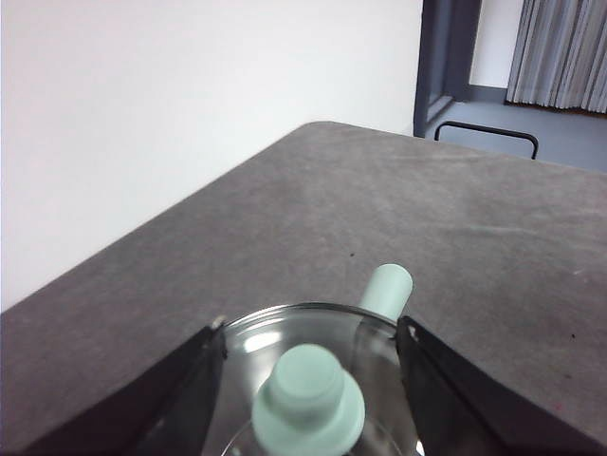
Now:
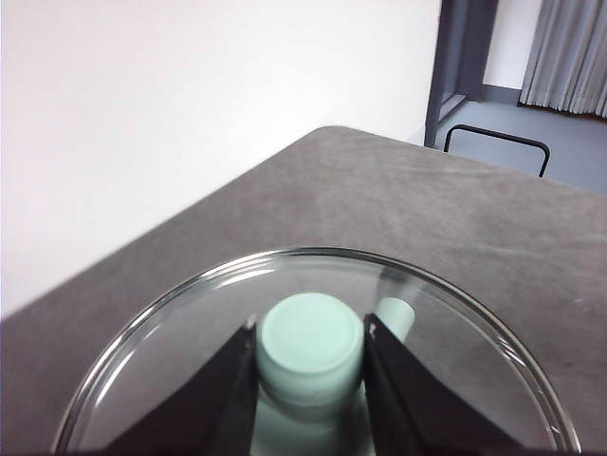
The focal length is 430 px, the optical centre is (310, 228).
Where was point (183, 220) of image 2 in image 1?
[168, 219]
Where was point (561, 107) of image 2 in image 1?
[547, 103]
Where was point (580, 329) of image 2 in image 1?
[581, 300]
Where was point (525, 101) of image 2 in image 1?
[512, 99]
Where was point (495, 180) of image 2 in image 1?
[485, 164]
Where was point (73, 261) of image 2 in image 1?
[54, 263]
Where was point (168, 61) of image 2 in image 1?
[144, 54]
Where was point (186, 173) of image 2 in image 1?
[169, 170]
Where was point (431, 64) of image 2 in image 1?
[414, 60]
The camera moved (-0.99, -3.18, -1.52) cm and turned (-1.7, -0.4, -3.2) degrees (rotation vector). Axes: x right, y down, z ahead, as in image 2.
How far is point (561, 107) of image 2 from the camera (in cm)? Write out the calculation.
In image 1: (547, 103)
Lens distortion: small
With the camera's turn undone = (547, 103) rotated by (1.7, 0.4, 3.2) degrees = (560, 102)
Shift in y = 102 - 107 = -5 px, too small to triangulate
Depth by eye ≈ 291.0 cm
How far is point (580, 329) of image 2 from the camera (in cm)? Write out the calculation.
In image 1: (581, 300)
Lens distortion: small
With the camera's turn undone = (581, 300) rotated by (1.7, 0.4, 3.2) degrees = (580, 302)
Shift in y = 302 - 329 = -27 px
Pixels from centre = 302 - 228 = 74 px
Depth = (focal length * move down - pixels from centre * move ahead) / shift = (430 * (-3.18) - 74 * (-1.52)) / (-27) = (-1367.4 - (-112.48)) / (-27) = -1254.92 / (-27) = 46.5 cm
